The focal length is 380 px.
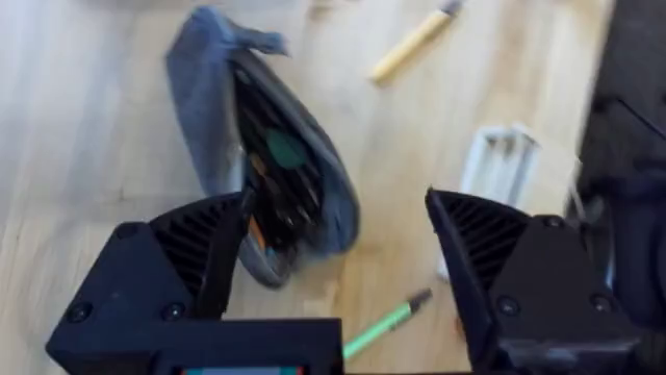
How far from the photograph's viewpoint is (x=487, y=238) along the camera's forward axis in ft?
0.471

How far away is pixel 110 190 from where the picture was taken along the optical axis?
1.064ft

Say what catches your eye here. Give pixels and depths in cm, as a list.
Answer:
- green pen (385,325): 42.3 cm

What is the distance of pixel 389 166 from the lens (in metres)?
0.424

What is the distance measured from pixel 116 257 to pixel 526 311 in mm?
131

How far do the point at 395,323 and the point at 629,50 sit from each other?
209.1 centimetres

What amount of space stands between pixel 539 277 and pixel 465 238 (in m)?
0.032

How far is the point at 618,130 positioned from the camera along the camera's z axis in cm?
182.7

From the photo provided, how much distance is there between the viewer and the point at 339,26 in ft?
1.297

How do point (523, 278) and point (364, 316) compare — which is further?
point (364, 316)

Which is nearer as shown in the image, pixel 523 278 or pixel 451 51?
pixel 523 278

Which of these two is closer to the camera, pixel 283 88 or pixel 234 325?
pixel 234 325

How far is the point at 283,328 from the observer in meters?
0.100

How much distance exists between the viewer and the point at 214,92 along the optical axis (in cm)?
27.5

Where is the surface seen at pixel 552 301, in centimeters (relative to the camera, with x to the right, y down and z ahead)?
(6.2, 3.5, 11.0)

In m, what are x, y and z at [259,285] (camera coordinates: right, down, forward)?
(-0.076, 0.102, 0.374)

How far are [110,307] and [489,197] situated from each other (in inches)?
16.28

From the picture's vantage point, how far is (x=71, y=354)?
3.85 inches
